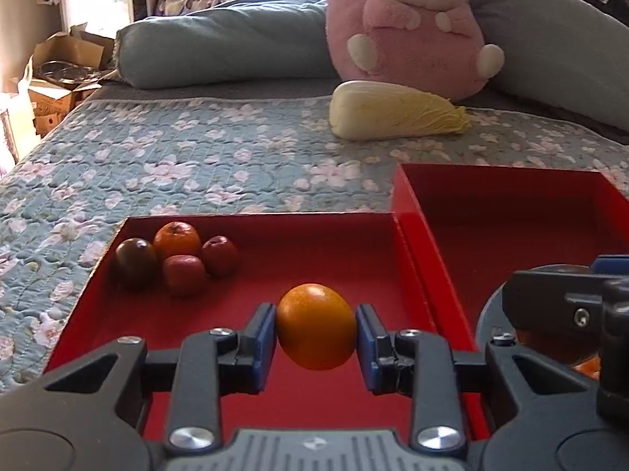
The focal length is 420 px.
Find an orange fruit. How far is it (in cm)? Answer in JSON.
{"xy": [317, 327], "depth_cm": 13.6}
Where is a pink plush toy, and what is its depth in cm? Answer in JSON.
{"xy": [406, 10], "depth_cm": 63.9}
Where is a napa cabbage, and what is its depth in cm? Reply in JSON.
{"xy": [395, 110], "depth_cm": 54.8}
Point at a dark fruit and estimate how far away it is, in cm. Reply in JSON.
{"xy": [136, 261], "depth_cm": 30.1}
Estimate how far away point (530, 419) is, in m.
0.060
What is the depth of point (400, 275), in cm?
33.0
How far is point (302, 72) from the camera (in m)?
0.799
